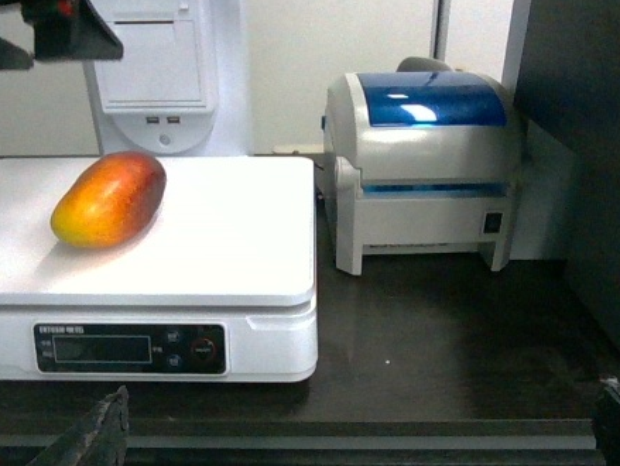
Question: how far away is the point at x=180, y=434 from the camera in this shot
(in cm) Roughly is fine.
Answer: Roughly 39 cm.

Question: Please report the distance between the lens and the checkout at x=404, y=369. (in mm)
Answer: Roughly 445 mm.

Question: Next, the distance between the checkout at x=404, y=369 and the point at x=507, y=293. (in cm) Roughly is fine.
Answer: Roughly 16 cm.

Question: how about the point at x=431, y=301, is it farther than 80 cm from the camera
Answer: No.

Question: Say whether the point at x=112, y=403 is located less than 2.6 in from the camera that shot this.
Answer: No.

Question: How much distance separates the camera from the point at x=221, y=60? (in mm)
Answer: Roughly 641 mm.

